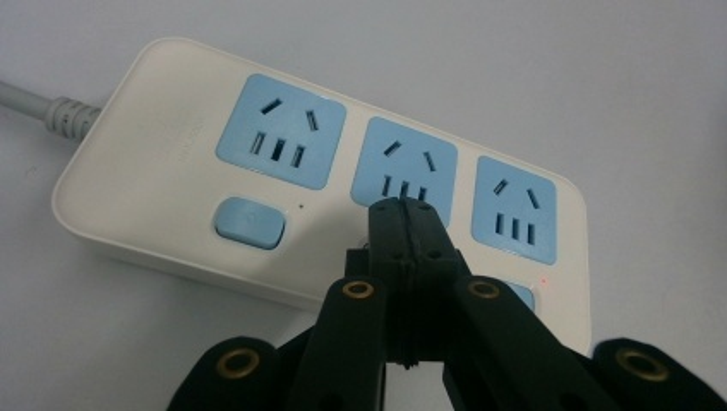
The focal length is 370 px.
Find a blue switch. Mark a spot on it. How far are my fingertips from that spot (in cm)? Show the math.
Where the fingertips would meet: at (395, 230), depth ~ 11.4 cm
Blue switch: at (249, 225), depth ~ 10.4 cm
Forward = object depth - fingertip depth = 10.4 - 11.4 = -1.0 cm
Right of the fingertips ~ -4.2 cm
Down from the fingertips ~ -0.2 cm
Straight-line distance = sqrt(forward**2 + right**2 + down**2) = sqrt((-1.0)**2 + (-4.2)**2 + (-0.2)**2) = 4.3 cm
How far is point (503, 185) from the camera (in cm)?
13.4
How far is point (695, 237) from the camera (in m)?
0.197
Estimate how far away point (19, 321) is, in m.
0.106
